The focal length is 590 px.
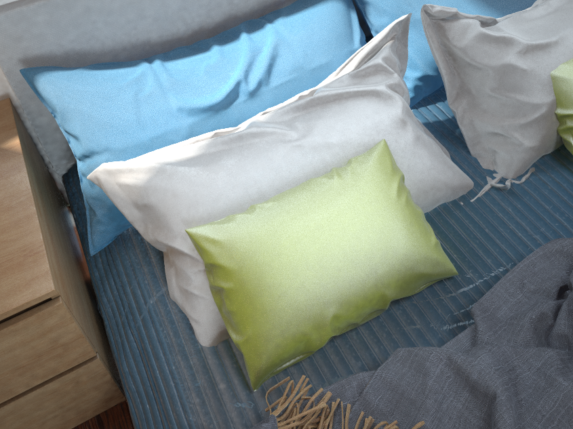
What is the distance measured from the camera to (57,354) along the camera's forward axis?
1.26 meters

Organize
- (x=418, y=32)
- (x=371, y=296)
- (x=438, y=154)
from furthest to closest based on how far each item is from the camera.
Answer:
(x=418, y=32), (x=438, y=154), (x=371, y=296)

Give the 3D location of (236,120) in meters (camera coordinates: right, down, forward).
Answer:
(-0.12, -0.22, 1.40)

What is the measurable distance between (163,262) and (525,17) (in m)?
1.08

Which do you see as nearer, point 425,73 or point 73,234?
point 425,73

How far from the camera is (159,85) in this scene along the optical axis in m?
1.36

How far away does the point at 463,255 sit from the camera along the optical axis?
1.33 metres

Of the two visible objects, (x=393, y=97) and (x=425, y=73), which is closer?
(x=393, y=97)

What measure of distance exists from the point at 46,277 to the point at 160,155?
33 cm

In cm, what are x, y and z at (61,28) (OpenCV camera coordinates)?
(-54, -44, 138)

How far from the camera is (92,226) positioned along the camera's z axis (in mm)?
1413

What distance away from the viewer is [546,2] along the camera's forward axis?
1.47 m

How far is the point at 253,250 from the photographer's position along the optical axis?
3.84ft

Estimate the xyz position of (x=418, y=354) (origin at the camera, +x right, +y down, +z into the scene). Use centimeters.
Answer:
(23, 24, 111)

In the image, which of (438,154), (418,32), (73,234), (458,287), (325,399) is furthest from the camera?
(73,234)

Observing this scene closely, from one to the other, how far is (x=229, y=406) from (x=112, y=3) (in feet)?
3.06

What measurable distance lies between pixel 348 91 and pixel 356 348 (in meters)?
0.54

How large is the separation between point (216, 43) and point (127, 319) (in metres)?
0.68

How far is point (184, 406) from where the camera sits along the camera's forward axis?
122 centimetres

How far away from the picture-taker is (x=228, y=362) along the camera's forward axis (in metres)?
1.24

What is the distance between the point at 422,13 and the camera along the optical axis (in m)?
1.33

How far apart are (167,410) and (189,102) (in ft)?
2.07

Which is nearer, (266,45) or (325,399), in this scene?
(325,399)
